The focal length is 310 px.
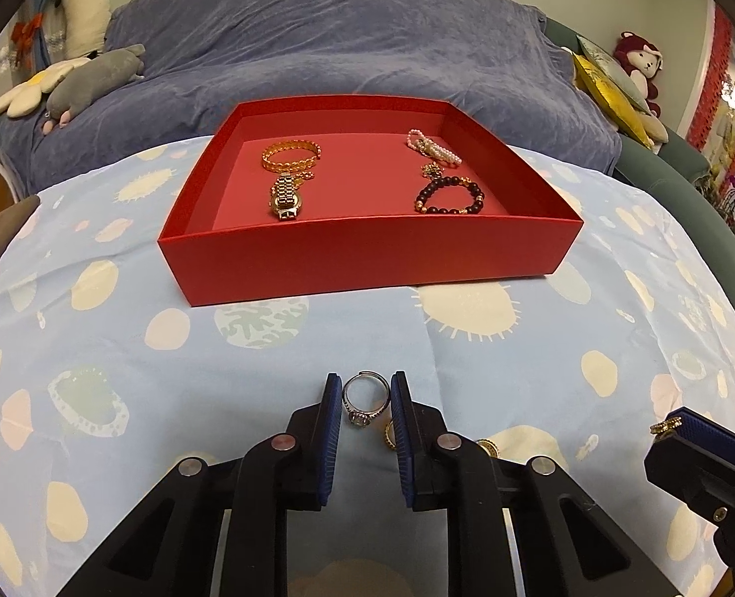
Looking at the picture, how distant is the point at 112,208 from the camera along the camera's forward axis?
20.8cm

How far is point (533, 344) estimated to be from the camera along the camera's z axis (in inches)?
6.27

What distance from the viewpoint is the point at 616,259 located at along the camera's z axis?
0.229 metres

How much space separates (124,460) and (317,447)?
0.104 metres

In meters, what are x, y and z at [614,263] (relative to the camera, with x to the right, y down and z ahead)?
(0.227, -0.034, 0.217)

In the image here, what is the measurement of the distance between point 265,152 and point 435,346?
0.236m

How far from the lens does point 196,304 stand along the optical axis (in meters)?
0.151

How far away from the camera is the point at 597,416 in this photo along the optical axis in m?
0.130

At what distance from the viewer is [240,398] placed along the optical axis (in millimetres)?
125

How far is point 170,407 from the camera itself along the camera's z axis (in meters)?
0.116

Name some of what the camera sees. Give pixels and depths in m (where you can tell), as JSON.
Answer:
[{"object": "ring", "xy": [366, 399]}, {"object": "spotted cloth", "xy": [117, 351], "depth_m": 0.128}, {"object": "red tray", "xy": [367, 266], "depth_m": 0.156}]

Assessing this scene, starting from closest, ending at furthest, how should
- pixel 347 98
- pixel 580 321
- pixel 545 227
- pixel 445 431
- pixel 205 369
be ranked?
pixel 445 431, pixel 205 369, pixel 545 227, pixel 580 321, pixel 347 98

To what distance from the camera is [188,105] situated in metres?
0.562

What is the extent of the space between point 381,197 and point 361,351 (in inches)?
5.34

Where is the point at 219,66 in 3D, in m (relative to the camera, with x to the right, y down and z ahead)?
(-0.475, -0.750, 0.698)

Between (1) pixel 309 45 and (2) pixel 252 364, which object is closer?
(2) pixel 252 364

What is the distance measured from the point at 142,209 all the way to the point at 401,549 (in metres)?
0.295

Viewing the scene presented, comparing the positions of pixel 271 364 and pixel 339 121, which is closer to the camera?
pixel 271 364
